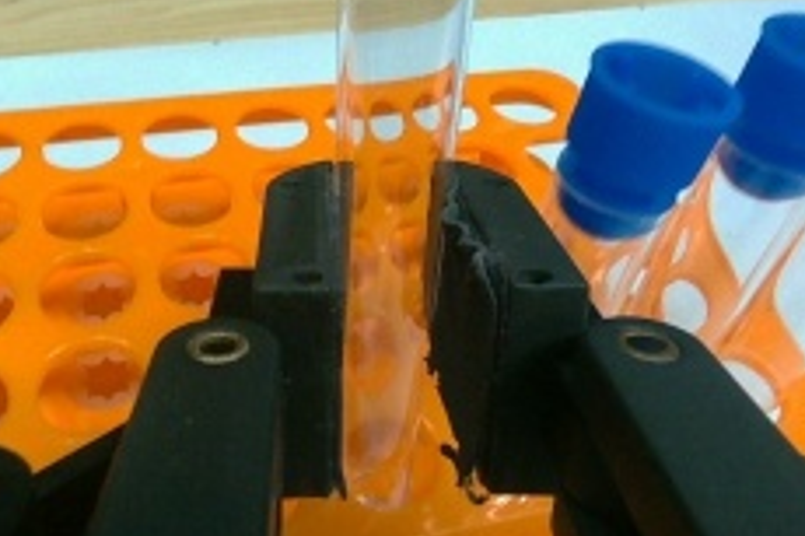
Input: Could you tell me the width of the blue cap seen at [656, 106]?
Output: 1.4 centimetres
Input: how long is the blue cap seen at [656, 106] actually, not in the image
Output: 2.3 centimetres
